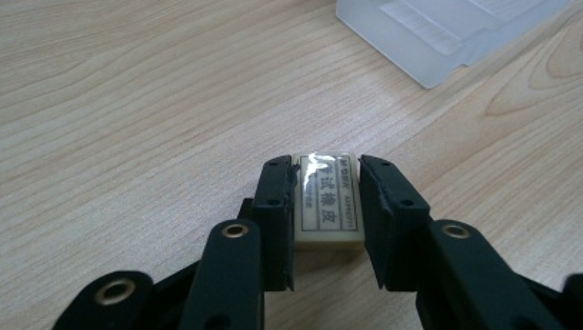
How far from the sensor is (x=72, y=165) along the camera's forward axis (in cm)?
12.2

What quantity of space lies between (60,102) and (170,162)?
0.062m

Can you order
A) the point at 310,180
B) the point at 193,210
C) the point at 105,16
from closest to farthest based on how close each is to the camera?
the point at 310,180, the point at 193,210, the point at 105,16

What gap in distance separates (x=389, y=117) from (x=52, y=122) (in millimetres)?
144

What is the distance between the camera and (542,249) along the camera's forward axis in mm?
106

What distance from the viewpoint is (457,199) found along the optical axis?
0.115 meters

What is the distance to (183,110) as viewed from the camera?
0.444ft

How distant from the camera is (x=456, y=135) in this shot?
0.426 feet

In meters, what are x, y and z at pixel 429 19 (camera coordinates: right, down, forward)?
(0.076, -0.080, 0.168)

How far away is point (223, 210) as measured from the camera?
0.371 ft

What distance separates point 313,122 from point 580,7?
0.176 meters

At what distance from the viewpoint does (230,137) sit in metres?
0.129

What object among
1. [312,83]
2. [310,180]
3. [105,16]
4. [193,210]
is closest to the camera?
[310,180]

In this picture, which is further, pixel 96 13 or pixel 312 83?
pixel 96 13

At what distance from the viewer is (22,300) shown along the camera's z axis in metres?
0.098

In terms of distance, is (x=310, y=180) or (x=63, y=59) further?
(x=63, y=59)

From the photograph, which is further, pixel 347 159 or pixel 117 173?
pixel 117 173

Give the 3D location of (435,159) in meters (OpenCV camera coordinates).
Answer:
(0.058, -0.002, 0.124)

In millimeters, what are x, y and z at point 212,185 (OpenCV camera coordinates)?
(-30, 8, 118)

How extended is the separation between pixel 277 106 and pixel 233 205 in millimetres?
49

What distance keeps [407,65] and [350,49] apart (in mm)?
29

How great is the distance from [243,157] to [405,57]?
0.089 m

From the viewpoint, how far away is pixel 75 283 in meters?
0.100
